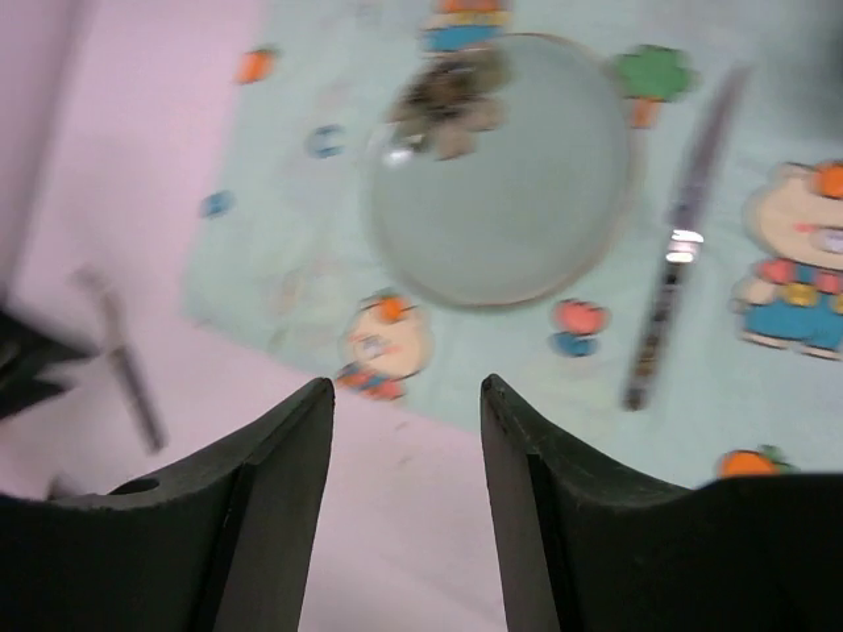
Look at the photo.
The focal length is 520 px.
Prompt: pointing line of jaws within 4 centimetres of the flower motif at <443, 105>
Response: No.

Prompt: How far must the fingertips go to be at the knife at <686, 240>? Spell it out.
Response: Twenty-seven centimetres.

Prompt: Determine if the plate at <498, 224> is positioned left of the end effector.
Response: No.

Prompt: How much more must the gripper move forward for its fingers to be level with the flower motif at <443, 105>? Spell it out.
Response: Thirty centimetres.

Prompt: The plate — depth? Spell it out.
Response: Thirty-eight centimetres.

